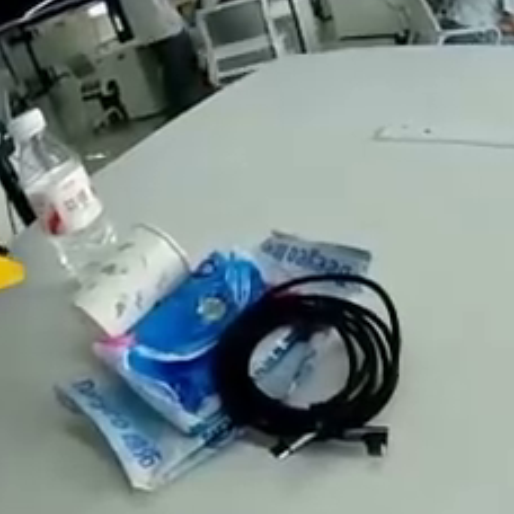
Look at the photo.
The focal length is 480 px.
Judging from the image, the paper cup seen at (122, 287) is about 8.4 cm long.
